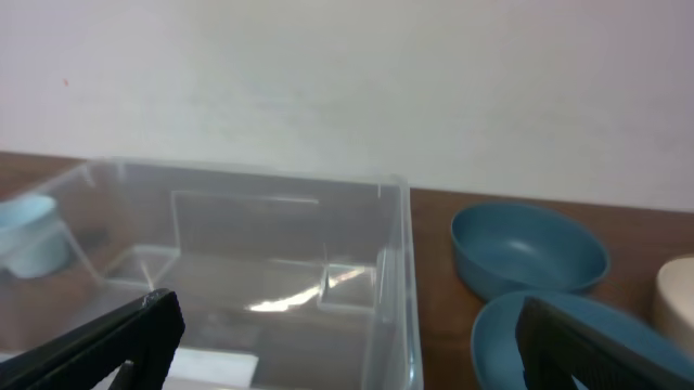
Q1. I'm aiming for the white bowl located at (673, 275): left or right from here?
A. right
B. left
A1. A

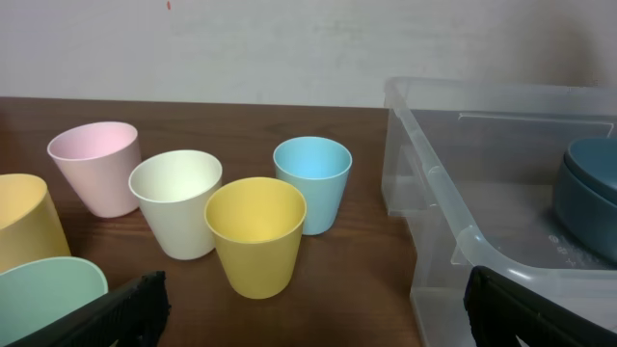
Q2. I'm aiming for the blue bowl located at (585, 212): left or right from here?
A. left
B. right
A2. B

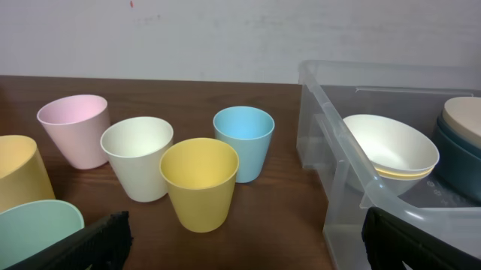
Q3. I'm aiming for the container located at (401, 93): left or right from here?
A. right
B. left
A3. A

